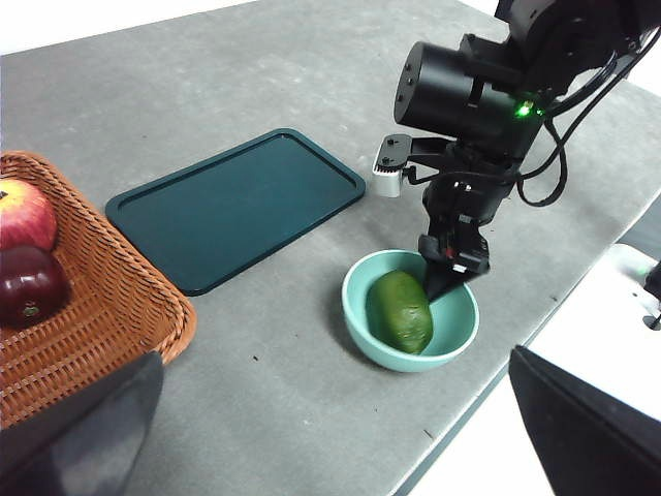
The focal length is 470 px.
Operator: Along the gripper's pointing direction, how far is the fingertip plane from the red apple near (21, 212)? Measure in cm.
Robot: 27.9 centimeters
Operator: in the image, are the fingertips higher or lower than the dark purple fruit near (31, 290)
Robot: Lower
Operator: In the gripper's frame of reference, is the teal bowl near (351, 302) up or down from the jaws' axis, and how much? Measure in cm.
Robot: Down 13.1 centimeters
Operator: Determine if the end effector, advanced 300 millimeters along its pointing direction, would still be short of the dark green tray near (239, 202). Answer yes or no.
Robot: Yes
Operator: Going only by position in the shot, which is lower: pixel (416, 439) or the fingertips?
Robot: Pixel (416, 439)
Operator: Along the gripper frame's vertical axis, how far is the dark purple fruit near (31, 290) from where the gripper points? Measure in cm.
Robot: Down 9.0 centimeters
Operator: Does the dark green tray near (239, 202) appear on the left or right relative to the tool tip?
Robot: Left
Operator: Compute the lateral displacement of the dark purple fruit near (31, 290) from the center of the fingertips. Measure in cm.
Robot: Left 24.2 centimeters
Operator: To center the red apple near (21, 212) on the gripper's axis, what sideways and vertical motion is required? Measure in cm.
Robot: Left 26.9 centimeters, then down 4.0 centimeters
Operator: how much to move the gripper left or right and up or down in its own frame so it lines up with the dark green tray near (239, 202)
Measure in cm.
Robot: Left 11.6 centimeters, then down 6.9 centimeters
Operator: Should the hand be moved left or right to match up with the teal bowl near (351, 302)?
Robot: Right
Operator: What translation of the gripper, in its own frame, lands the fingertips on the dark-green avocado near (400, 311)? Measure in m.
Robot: Right 0.053 meters, then down 0.124 meters, then forward 0.258 meters
